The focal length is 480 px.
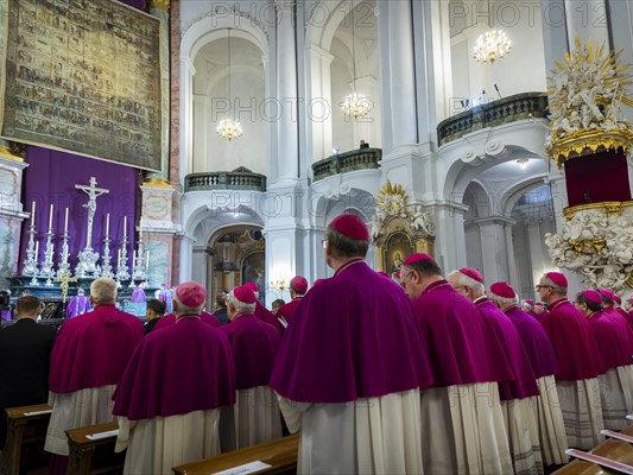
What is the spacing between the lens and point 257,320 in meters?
3.94

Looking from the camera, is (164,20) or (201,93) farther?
(201,93)

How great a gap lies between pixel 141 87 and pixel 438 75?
1020 cm

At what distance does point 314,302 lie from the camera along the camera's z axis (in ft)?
7.41

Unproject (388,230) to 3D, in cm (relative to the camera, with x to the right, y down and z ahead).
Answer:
(199, -18, 1300)

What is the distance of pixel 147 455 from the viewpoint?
280 centimetres

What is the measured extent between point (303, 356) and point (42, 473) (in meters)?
3.17

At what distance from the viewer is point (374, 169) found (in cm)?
1475

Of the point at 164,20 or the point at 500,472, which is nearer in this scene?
the point at 500,472

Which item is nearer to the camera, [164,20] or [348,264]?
[348,264]

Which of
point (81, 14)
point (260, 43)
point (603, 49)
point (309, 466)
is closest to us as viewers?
point (309, 466)

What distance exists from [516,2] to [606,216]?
12413 mm

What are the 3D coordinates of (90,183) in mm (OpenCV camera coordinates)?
(-6991, -1675, 14922)

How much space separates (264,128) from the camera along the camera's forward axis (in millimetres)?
23161

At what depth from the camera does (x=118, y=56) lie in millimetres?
16370

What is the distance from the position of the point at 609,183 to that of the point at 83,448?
380 inches

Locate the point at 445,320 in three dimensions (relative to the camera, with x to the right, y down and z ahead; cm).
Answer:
(73, 46, 266)

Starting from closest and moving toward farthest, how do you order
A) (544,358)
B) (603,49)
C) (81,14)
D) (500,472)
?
(500,472) → (544,358) → (603,49) → (81,14)

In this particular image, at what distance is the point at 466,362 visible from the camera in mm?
2606

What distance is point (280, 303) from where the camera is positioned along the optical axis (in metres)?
7.52

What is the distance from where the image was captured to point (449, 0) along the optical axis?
16394 mm

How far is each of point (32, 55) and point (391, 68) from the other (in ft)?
34.8

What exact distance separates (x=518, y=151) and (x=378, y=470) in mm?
11273
